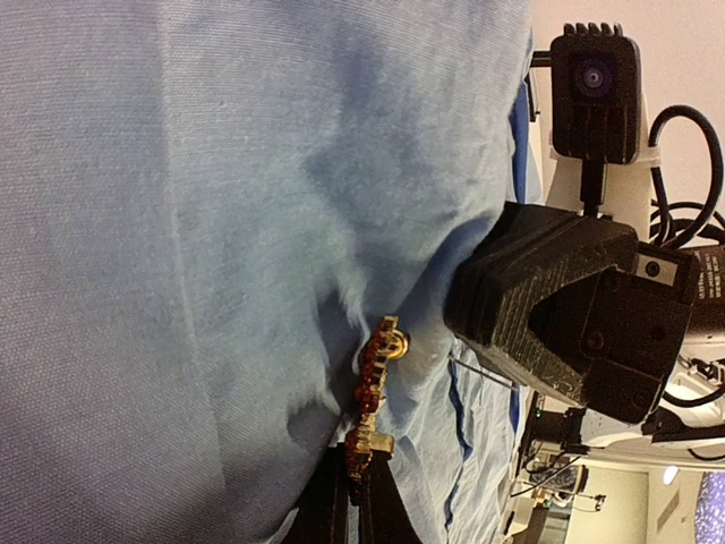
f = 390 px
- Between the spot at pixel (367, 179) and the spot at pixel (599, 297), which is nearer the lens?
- The spot at pixel (367, 179) is nearer the lens.
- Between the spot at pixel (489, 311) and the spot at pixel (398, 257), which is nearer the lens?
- The spot at pixel (489, 311) is nearer the lens.
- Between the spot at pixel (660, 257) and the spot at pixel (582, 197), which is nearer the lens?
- The spot at pixel (660, 257) is nearer the lens.
